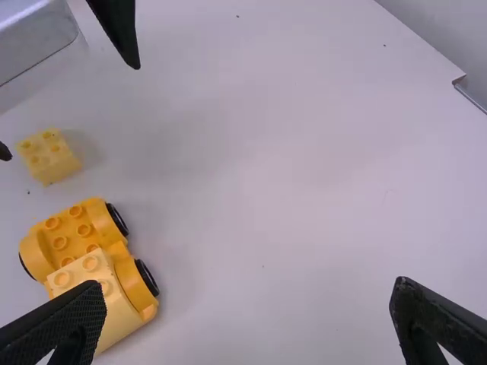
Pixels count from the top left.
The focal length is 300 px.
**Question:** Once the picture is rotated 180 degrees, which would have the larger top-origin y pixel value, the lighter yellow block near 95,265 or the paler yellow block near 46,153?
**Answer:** the paler yellow block

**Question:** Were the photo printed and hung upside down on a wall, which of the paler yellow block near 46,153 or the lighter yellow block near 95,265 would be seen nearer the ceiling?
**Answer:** the lighter yellow block

